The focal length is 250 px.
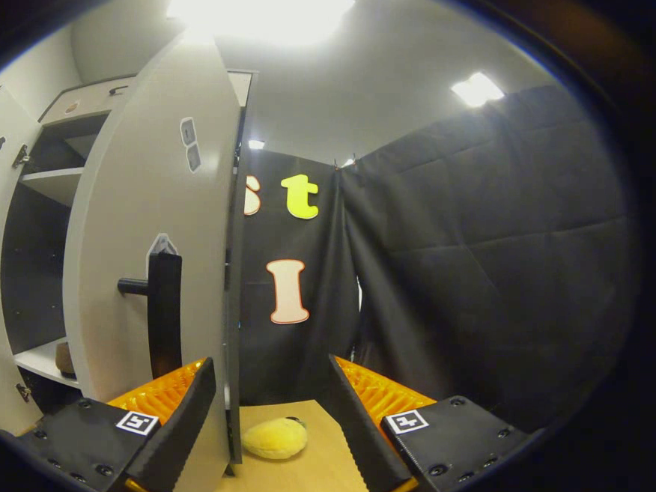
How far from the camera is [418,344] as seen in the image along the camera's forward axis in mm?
771

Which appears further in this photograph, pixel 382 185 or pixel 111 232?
pixel 382 185

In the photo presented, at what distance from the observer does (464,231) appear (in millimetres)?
712

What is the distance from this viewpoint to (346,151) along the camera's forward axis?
1.429 metres

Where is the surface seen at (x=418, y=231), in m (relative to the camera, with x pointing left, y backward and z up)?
(-0.354, -0.876, 0.064)

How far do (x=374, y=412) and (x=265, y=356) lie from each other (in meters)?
0.959

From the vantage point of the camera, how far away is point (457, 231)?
73.9 cm

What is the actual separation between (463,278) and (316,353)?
2.422 feet

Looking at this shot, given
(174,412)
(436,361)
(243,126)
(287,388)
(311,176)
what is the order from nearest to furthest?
(174,412) < (243,126) < (436,361) < (287,388) < (311,176)

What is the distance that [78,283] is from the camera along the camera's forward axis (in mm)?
63

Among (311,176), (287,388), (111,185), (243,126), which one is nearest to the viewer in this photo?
(111,185)

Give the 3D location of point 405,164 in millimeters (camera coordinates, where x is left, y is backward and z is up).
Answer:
(-360, -973, 404)

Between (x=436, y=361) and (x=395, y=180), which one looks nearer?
(x=436, y=361)

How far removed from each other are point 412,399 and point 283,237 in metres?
1.033

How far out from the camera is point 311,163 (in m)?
1.325

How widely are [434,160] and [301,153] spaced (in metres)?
0.817

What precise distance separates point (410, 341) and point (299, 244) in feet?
2.245

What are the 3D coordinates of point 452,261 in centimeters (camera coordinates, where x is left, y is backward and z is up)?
(-43.0, -73.7, -5.1)

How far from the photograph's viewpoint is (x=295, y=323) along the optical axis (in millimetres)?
992

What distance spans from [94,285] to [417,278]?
903 mm

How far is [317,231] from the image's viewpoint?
118.9 centimetres

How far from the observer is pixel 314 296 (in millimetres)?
1079

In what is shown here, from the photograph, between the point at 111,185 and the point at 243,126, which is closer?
the point at 111,185
